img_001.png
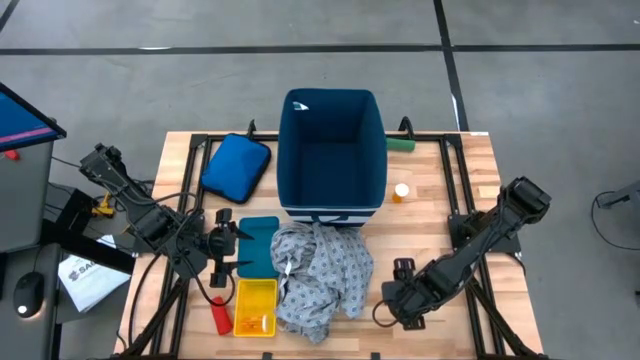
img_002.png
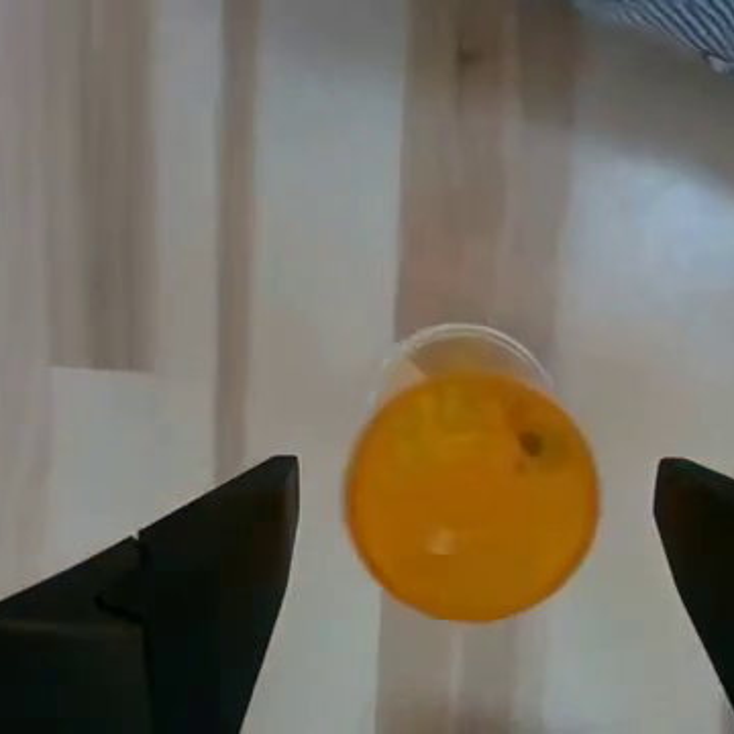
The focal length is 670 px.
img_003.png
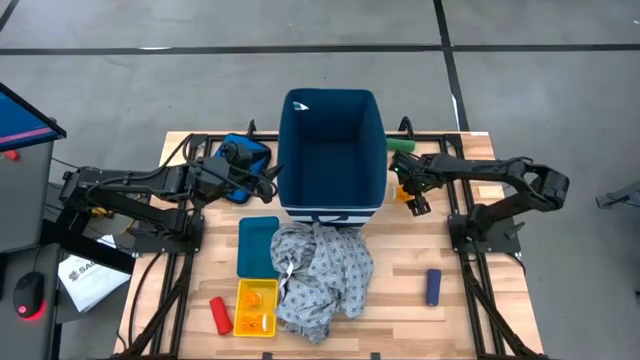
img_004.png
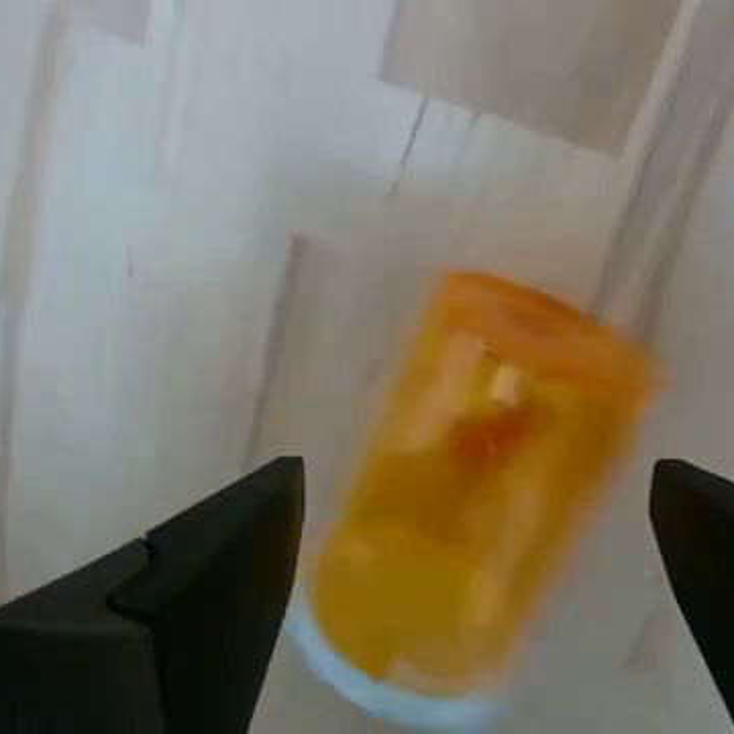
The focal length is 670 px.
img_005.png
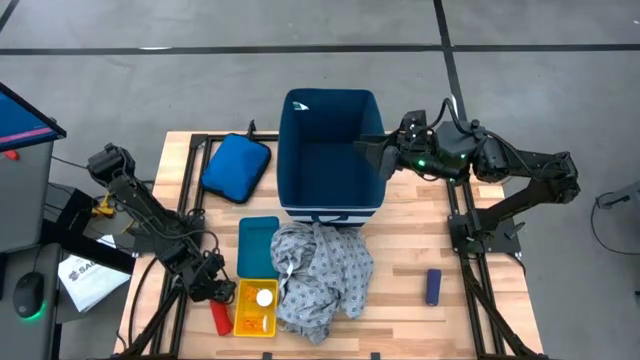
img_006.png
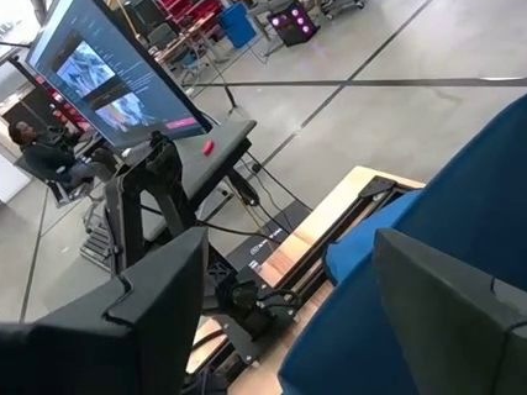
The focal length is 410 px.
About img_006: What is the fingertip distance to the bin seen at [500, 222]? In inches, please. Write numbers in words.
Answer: Sixteen inches.
